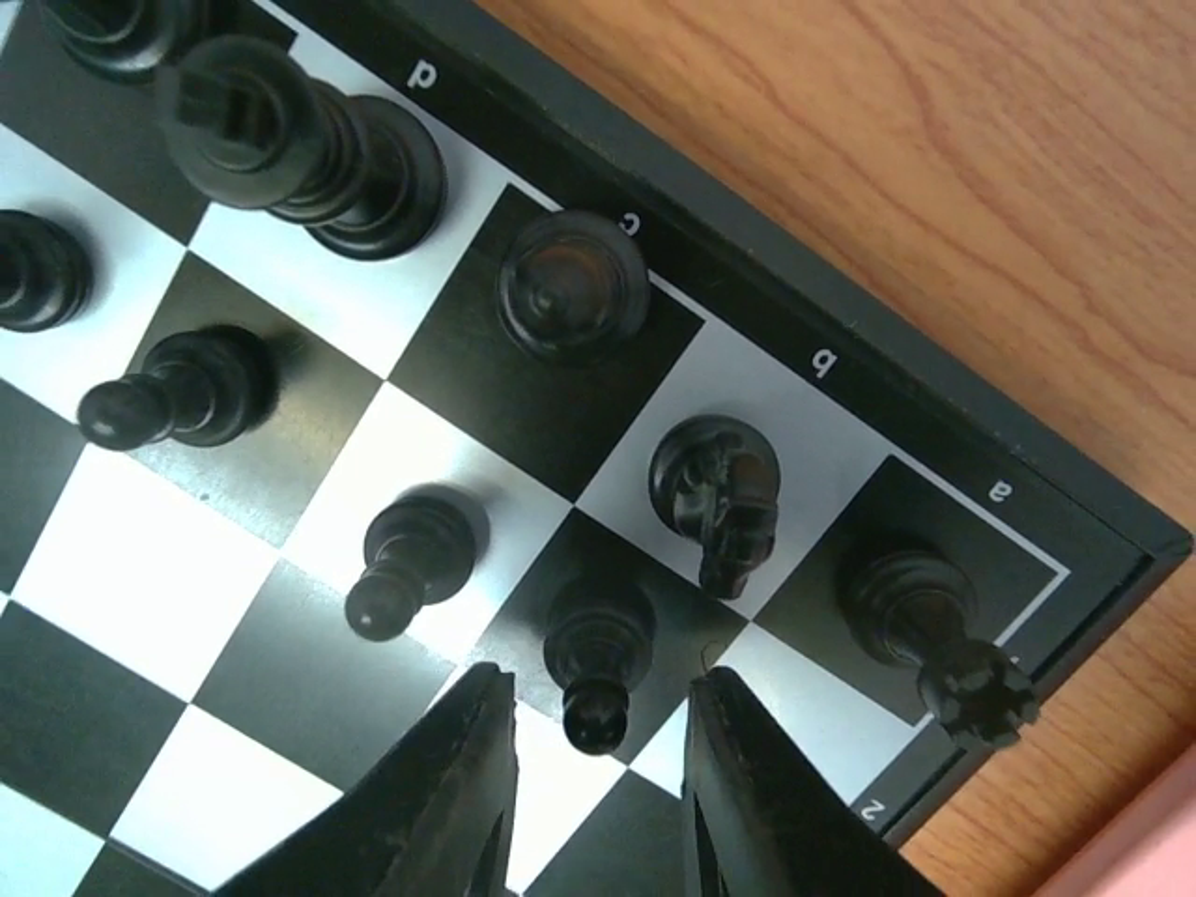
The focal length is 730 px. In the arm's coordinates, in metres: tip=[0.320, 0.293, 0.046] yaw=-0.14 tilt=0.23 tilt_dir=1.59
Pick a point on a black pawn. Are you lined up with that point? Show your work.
Black pawn: at (598, 645)
Where the gripper would land: (607, 706)
Error right in the picture ≈ -0.001 m
Error up in the picture ≈ 0.006 m
Picture right, in the arm's axes = (cos(yaw), sin(yaw)) = (cos(-0.14), sin(-0.14)) = (0.990, -0.140)
Picture up, in the arm's axes = (-sin(yaw), cos(yaw)) = (0.140, 0.990)
Move = error right × picture right + error up × picture up = -0.001 × (0.990, -0.140) + 0.006 × (0.140, 0.990) = (0.000, 0.006) m
New position = tip + move = (0.320, 0.293) + (0.000, 0.006) = (0.320, 0.299) m
Distance to move = √(0.000² + 0.006²) = 0.006 m
Lined up (within 0.02 m)? 0.006 < 0.02, so yes
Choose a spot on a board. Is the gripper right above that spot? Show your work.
Board: at (477, 427)
Where the gripper would land: (607, 706)
Error right in the picture ≈ -0.019 m
Error up in the picture ≈ 0.035 m
Picture right, in the arm's axes = (cos(yaw), sin(yaw)) = (cos(-0.14), sin(-0.14)) = (0.990, -0.140)
Picture up, in the arm's axes = (-sin(yaw), cos(yaw)) = (0.140, 0.990)
Move = error right × picture right + error up × picture up = -0.019 × (0.990, -0.140) + 0.035 × (0.140, 0.990) = (-0.014, 0.037) m
New position = tip + move = (0.320, 0.293) + (-0.014, 0.037) = (0.306, 0.330) m
Distance to move = √((-0.014)² + 0.037²) = 0.040 m
Lined up (within 0.02 m)? 0.040 ≥ 0.02, so no
